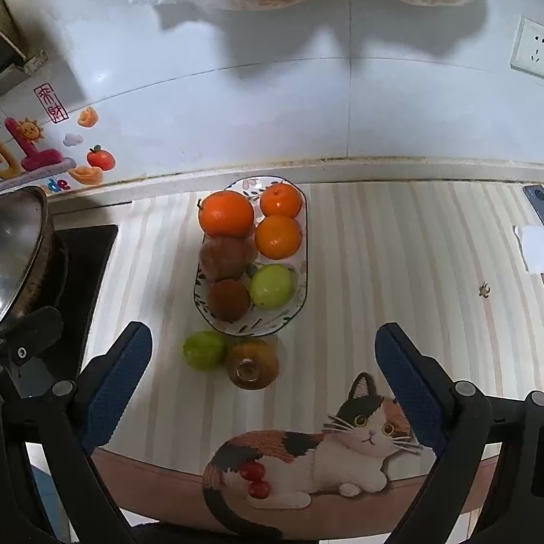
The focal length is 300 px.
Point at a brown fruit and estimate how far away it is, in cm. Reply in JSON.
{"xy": [252, 363], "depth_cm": 31.8}
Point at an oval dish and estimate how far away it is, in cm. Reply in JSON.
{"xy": [299, 301], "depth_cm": 38.5}
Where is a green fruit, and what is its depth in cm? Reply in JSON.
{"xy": [205, 350], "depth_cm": 34.6}
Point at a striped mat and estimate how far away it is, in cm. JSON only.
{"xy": [434, 253], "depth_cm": 41.4}
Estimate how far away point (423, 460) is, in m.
0.261
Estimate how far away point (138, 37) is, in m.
0.301
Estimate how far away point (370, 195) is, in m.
0.491
